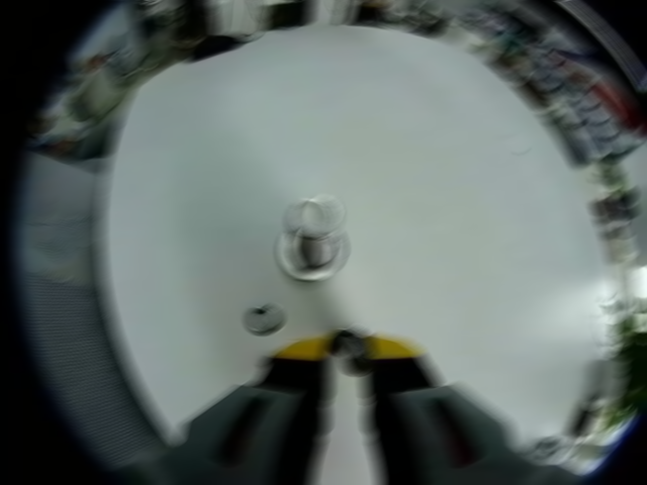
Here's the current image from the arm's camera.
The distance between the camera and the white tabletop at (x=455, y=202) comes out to 18.2 cm.
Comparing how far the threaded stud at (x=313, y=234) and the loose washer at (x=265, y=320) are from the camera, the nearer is the threaded stud.
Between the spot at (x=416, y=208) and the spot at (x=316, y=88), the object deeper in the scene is the spot at (x=316, y=88).
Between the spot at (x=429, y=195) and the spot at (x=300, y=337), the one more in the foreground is the spot at (x=300, y=337).
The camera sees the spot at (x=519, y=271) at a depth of 17.4 cm.
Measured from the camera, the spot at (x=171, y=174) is 14.6 cm away.
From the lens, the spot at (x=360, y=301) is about 14.1 cm away.
